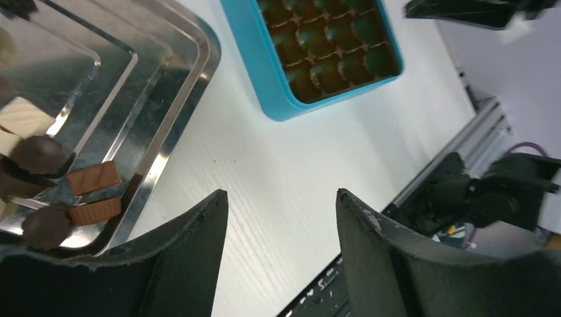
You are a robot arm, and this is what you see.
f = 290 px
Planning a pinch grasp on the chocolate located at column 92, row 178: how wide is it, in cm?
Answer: 1.9 cm, roughly.
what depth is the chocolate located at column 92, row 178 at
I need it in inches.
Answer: Maybe 8.8 in.
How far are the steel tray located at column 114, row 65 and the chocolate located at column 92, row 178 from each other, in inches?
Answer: It's about 4.0 in.
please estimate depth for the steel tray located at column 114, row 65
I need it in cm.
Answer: It's roughly 25.2 cm from the lens.
